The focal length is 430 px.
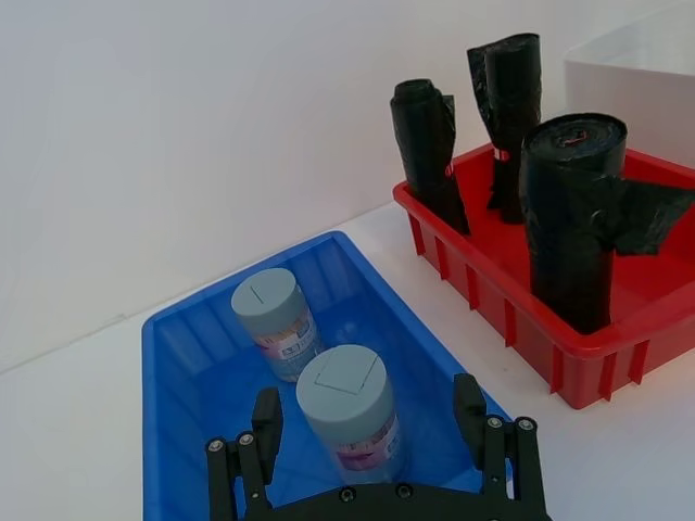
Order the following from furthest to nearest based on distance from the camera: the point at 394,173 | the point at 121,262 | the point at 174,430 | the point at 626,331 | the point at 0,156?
the point at 394,173, the point at 121,262, the point at 0,156, the point at 174,430, the point at 626,331

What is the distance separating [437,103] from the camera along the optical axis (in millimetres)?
325

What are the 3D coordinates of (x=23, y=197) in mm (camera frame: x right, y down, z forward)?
(-290, -51, 377)

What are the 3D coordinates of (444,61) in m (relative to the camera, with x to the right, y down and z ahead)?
(0.103, -0.209, 0.461)

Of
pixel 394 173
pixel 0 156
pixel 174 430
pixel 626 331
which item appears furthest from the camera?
pixel 394 173

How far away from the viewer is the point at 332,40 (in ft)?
1.34

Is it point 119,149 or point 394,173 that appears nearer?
point 119,149

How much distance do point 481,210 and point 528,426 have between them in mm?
307

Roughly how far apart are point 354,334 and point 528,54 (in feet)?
0.86

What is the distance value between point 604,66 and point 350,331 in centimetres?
32.8

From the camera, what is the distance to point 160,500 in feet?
0.69

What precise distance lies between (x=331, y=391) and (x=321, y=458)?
0.09m

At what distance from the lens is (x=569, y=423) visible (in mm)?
258

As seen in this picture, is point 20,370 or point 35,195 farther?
point 20,370

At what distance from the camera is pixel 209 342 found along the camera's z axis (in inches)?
14.10

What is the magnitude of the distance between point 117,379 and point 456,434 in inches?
12.29

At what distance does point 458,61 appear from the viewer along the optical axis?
1.532ft

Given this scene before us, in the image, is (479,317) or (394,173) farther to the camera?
(394,173)

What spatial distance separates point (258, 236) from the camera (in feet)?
1.58

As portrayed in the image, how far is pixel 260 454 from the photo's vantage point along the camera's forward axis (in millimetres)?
156

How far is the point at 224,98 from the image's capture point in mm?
400

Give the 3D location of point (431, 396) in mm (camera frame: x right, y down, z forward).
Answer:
(53, 92, 277)

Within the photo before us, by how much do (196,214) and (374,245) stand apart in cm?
18.9
